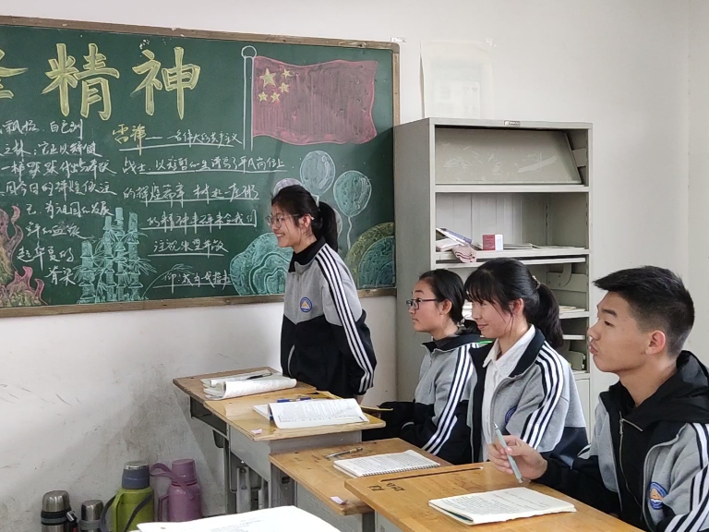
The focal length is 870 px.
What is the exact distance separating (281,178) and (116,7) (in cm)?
103

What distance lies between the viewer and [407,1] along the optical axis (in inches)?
169

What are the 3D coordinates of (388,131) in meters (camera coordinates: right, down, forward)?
(0.16, -0.65, 4.25)

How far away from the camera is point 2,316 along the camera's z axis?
11.9 ft

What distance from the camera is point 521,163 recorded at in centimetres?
427

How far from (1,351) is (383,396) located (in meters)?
1.78

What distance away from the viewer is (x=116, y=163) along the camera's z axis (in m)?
3.80

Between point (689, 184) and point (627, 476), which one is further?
point (689, 184)

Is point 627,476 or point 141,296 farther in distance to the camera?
point 141,296

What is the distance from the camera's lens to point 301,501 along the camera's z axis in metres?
2.58

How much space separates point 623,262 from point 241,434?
2.68m

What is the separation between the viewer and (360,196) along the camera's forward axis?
4.21 metres

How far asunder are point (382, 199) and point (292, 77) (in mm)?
728

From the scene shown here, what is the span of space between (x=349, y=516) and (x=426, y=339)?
190cm

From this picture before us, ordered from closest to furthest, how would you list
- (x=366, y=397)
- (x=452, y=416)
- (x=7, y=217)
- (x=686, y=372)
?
(x=686, y=372) → (x=452, y=416) → (x=7, y=217) → (x=366, y=397)

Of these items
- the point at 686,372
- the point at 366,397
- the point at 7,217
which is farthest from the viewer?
the point at 366,397

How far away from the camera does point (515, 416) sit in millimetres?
2454

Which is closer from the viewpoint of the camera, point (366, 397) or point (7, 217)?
point (7, 217)

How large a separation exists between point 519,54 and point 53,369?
2767 millimetres

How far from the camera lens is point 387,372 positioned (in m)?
4.34

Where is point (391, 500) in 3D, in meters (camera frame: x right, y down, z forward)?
(0.09, 0.54, 2.03)

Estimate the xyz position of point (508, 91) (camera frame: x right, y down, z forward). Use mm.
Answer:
(798, -903, 4517)

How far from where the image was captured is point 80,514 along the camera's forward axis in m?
3.81
